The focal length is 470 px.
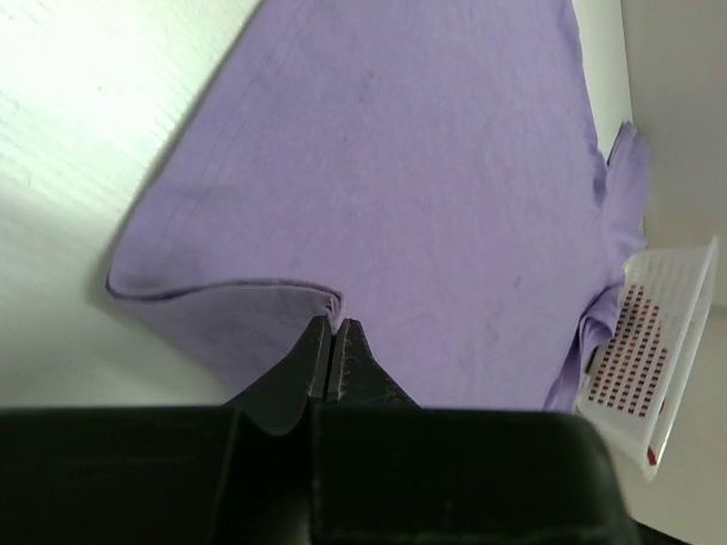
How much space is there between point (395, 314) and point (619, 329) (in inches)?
21.10

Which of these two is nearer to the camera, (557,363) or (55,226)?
(55,226)

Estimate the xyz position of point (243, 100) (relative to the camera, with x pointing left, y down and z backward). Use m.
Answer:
(0.050, -0.071, -0.192)

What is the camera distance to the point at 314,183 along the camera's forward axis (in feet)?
0.753

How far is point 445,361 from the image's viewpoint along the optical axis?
365 mm

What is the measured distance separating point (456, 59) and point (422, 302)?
0.521 ft

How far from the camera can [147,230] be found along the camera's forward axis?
173 mm

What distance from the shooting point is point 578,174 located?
495 millimetres

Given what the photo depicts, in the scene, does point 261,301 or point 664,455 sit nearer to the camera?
point 261,301

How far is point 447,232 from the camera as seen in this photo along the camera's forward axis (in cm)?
32.8

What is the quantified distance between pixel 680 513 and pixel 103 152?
3.237ft

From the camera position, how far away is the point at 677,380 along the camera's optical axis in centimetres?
80.9

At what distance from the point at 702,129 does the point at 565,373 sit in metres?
0.346

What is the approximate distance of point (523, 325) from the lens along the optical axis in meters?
0.471

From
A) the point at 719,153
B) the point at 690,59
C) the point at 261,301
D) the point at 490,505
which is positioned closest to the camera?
the point at 490,505

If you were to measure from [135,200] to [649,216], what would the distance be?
79.8 cm

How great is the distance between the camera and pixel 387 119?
0.258m

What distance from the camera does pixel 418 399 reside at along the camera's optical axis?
0.347 m

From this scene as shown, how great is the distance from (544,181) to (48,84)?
1.299ft

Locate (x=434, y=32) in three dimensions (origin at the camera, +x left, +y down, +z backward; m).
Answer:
(-0.042, -0.141, -0.273)

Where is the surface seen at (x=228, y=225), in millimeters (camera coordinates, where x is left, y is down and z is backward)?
(58, -20, -198)

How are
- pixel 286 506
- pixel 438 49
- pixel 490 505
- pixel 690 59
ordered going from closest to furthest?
pixel 490 505 < pixel 286 506 < pixel 438 49 < pixel 690 59

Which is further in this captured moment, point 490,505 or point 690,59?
point 690,59
